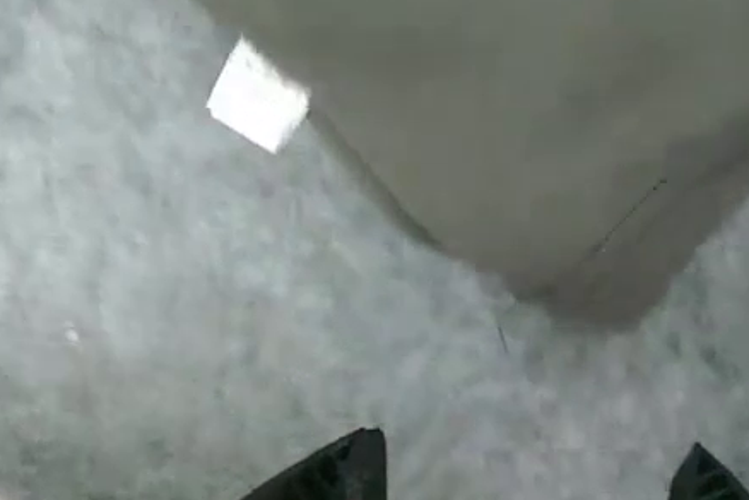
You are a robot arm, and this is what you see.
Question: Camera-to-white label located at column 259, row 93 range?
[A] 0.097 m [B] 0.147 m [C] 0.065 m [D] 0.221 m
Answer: [B] 0.147 m

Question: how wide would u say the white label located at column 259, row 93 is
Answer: 0.017 m

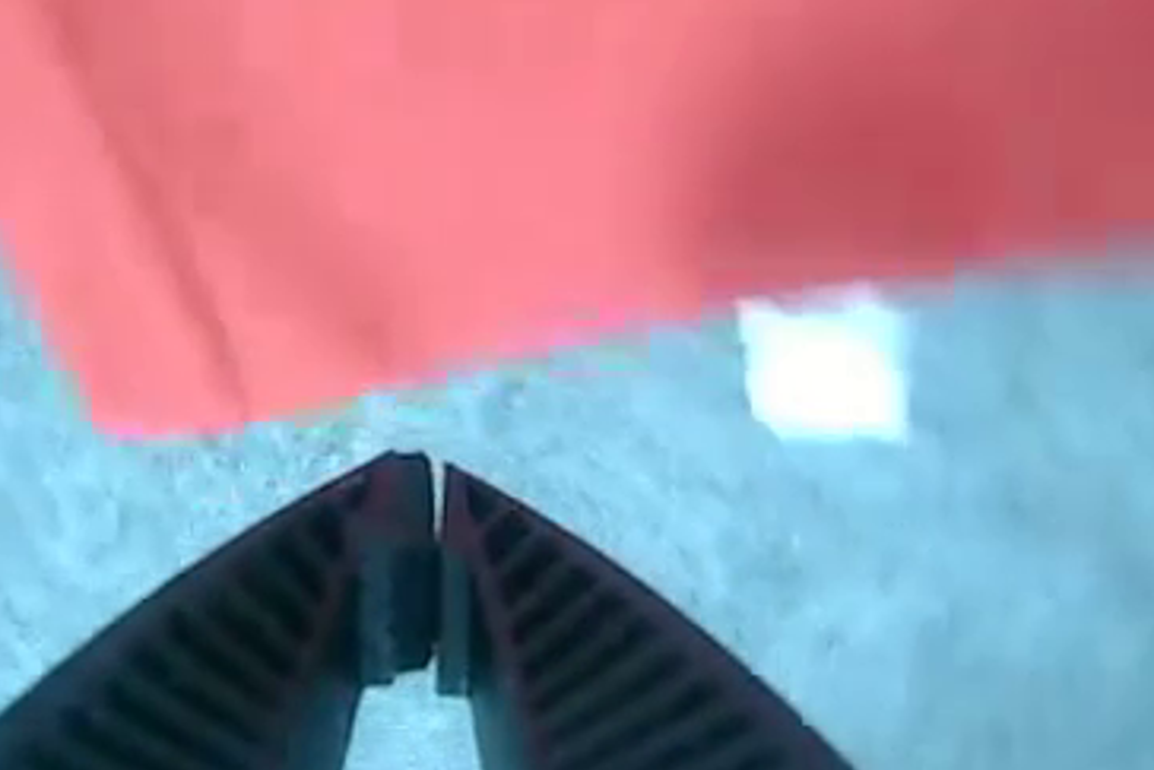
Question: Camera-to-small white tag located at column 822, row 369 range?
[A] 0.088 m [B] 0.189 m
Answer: [B] 0.189 m

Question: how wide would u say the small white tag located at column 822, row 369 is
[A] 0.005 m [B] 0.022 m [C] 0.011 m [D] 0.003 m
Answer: [B] 0.022 m

